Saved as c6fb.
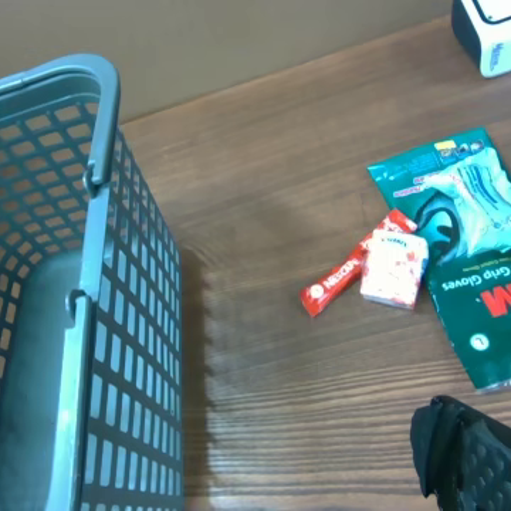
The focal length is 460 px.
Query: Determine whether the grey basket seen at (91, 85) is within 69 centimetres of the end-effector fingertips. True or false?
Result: True.
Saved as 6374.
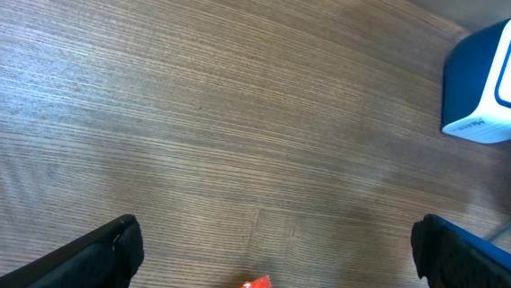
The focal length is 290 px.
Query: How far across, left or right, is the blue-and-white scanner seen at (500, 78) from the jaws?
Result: 22.1 centimetres right.
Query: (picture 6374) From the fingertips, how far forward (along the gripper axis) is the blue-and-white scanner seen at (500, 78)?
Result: 21.2 centimetres.
